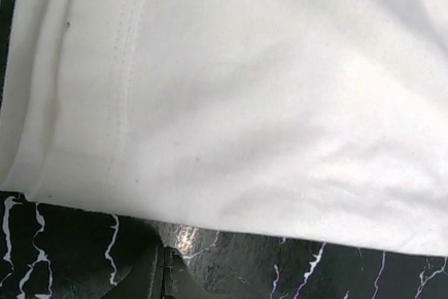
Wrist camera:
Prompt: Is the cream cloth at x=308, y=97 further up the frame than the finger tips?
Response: Yes.

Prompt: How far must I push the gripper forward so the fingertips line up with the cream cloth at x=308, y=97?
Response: Around 0.050 m to go.

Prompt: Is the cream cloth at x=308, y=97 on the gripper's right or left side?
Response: It's right for the cream cloth at x=308, y=97.

